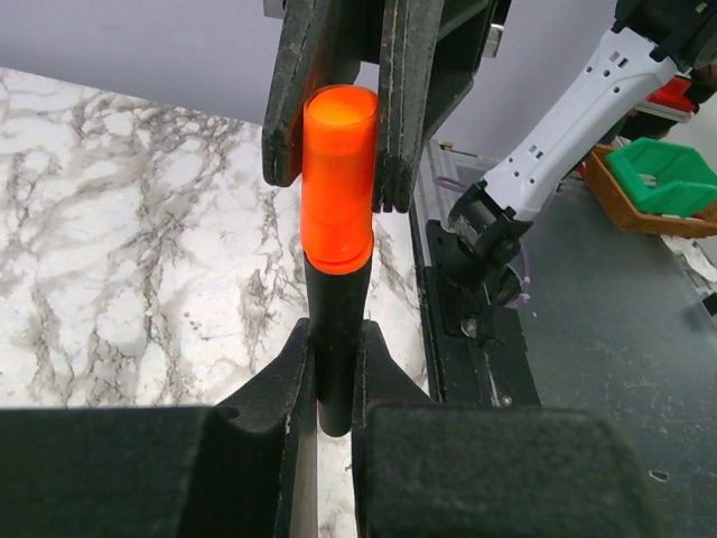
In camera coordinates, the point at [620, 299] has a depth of 0.682 m.
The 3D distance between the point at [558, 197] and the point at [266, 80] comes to 0.558 m.
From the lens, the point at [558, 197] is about 0.814 m away.
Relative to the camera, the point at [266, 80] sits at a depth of 0.697 m.
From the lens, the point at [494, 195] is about 0.490 m away.
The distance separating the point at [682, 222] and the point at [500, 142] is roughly 0.350 m.
